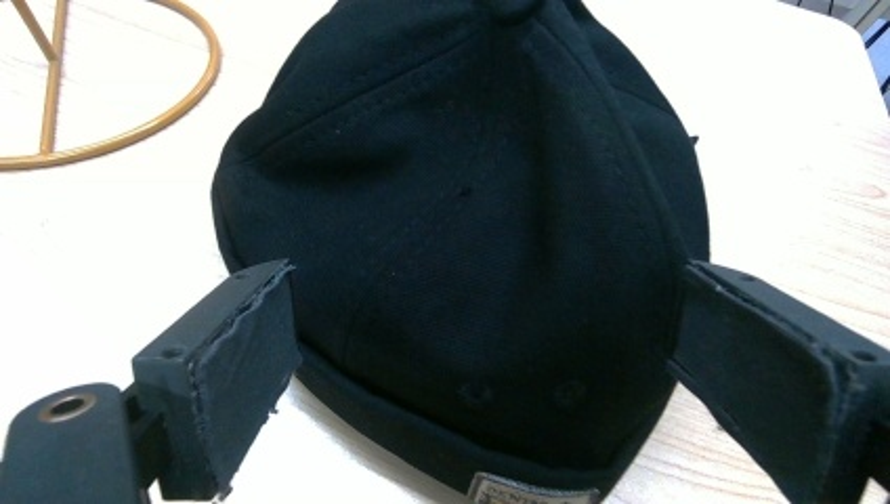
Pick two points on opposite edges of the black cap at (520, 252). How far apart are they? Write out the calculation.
Actual size ~ 14.8 cm
Edge pixels: (277, 76), (665, 357)
Size in pixels = sqrt((665 - 277)**2 + (357 - 76)**2) = 479 px
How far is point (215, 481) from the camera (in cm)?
6.5
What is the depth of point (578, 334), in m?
0.11
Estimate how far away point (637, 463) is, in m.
0.16
